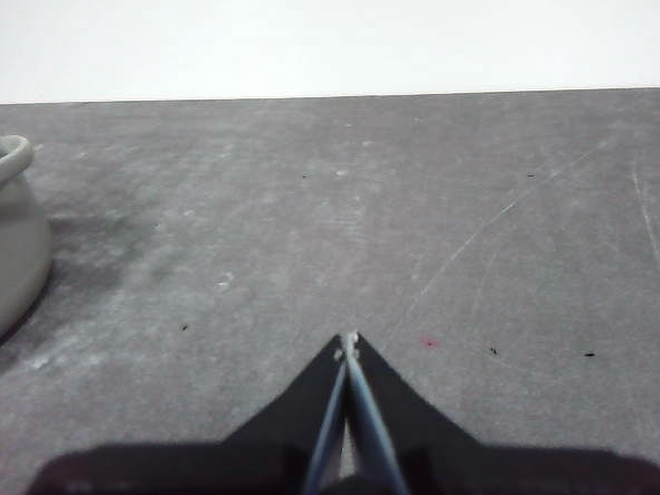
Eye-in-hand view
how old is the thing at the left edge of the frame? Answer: Its age can't be determined from a photo.
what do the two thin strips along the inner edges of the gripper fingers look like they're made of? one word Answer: Metal
Distance, the spot at pixel [640, 345] to the spot at pixel [262, 401] in m? Answer: My estimate is 0.217 m.
what is distance between the pot @ [5, 240] and the spot at pixel [524, 470]
Give it in m. Answer: 0.338 m or so.
Which is nearest the camera out of the spot at pixel [342, 251] and the spot at pixel [76, 68]? Answer: Pretty sure it's the spot at pixel [342, 251].
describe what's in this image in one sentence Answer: A dark gripper points out over a scuffed grey surface with a few small marks on it, with part of a pale rounded pot at the left edge and a white background behind.
